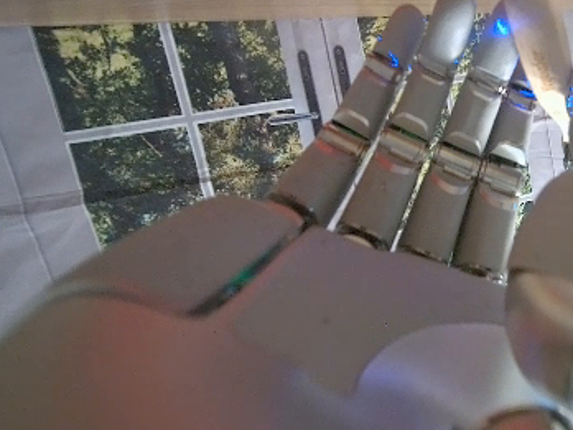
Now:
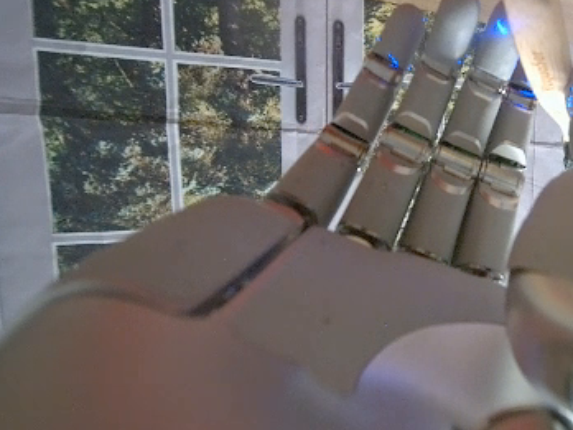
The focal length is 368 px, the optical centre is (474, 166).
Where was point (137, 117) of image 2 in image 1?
[172, 184]
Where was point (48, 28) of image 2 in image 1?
[75, 121]
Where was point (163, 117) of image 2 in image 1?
[196, 178]
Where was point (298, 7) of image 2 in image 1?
[298, 42]
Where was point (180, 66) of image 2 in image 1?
[201, 126]
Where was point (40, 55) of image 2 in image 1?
[72, 147]
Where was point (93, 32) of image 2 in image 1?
[115, 114]
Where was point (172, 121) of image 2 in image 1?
[204, 179]
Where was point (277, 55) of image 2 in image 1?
[288, 93]
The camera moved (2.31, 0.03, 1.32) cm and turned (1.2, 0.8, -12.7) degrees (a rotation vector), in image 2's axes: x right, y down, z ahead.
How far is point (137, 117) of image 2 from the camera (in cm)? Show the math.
Same point in image 1: (172, 184)
Lens distortion: small
With the camera's turn undone = (172, 184) rotated by (-1.2, -0.8, 12.7) degrees = (166, 124)
Disparity in x = 166 − 137 = 29 px
Pixels from centre = 166 − 474 = -308 px
Depth = (focal length × move right − pixels from centre × move ahead) ÷ disparity = (368 × 2.31 − (-308) × 1.32) ÷ 29 = (850.08 − (-406.56)) ÷ 29 = 1256.64 ÷ 29 = 43.3 cm
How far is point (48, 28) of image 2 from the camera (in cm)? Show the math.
Same point in image 1: (75, 121)
Lens distortion: small, but non-square pixels can throw off triangulation
Depth ≈ 38.9 cm
